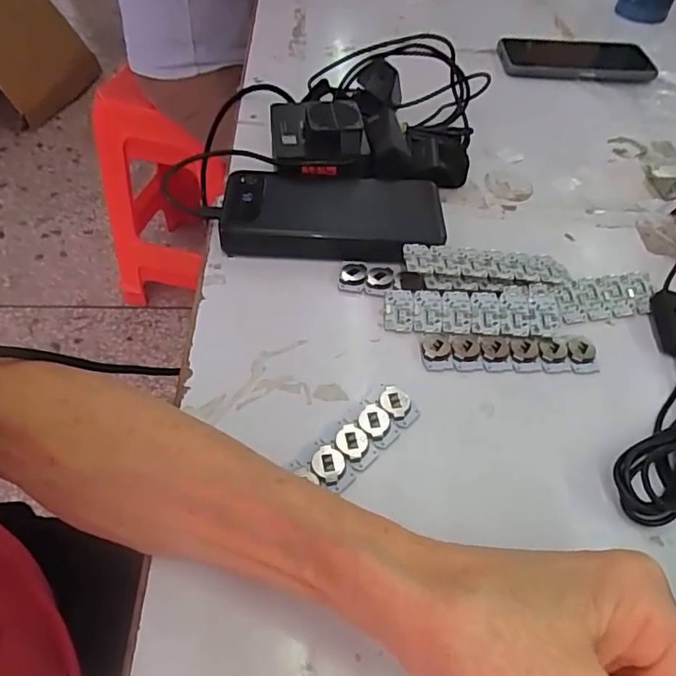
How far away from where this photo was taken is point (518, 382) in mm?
326

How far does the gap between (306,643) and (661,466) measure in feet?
0.673

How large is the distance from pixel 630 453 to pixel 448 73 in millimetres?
360

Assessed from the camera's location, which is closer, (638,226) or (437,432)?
(437,432)

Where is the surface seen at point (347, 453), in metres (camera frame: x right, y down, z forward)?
(0.005, 0.061, 0.282)

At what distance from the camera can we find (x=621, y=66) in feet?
2.049

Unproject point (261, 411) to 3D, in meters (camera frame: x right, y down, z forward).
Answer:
(-0.043, 0.041, 0.302)

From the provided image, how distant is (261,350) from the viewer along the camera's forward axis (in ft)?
1.071

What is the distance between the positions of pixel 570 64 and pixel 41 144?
1.967m

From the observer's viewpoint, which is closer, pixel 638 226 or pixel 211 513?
pixel 211 513

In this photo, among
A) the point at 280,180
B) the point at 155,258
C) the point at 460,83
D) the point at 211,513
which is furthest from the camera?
the point at 155,258

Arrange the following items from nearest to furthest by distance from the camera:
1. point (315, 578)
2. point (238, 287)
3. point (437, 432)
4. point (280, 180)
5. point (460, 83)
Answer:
point (315, 578), point (437, 432), point (238, 287), point (280, 180), point (460, 83)

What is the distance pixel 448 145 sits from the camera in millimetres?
474

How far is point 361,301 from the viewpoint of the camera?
1.174ft

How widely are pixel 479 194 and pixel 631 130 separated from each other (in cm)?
20.1

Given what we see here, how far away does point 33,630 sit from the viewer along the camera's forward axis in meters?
0.342

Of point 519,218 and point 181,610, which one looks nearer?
point 181,610

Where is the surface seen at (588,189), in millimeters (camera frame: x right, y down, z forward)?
(211, -124, 471)

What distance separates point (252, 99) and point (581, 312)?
371 mm

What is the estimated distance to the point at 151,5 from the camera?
2.914 ft

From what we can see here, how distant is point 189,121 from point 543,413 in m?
0.918

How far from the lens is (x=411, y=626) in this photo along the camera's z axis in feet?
0.545

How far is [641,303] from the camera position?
371mm
